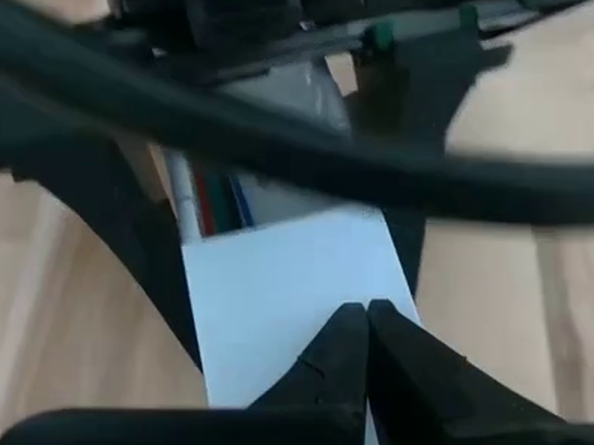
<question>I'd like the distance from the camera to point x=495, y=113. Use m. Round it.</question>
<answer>Estimated at 0.18 meters.</answer>
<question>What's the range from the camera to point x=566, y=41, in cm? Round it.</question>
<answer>Approximately 20 centimeters.</answer>
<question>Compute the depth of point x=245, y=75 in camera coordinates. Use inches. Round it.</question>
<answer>About 5 inches.</answer>
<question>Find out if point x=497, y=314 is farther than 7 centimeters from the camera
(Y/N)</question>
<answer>Y</answer>
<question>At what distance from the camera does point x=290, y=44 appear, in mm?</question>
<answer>That's 122 millimeters.</answer>
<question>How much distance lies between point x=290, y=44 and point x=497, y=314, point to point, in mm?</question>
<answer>Just about 100 millimeters.</answer>
